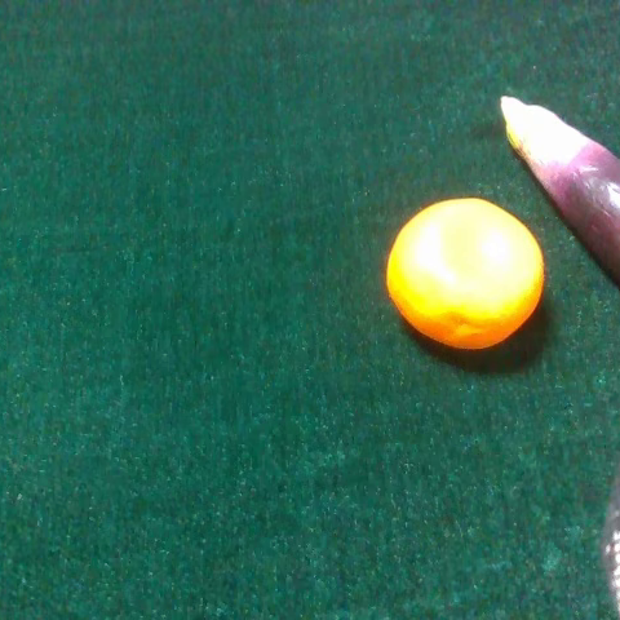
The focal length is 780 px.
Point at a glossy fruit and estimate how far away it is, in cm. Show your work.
Location: (465, 268)
Endpoints: (411, 218), (519, 326)
Size in pixels = √((519 - 411)² + (326 - 218)²) = 153 px
True size ≈ 7.4 cm
Depth = focal length · true size / size in pixels = 780 · 7.4 / 153 = 37.7 cm
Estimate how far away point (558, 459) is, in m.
0.381
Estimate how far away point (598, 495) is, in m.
0.371
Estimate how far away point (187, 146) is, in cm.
49.1
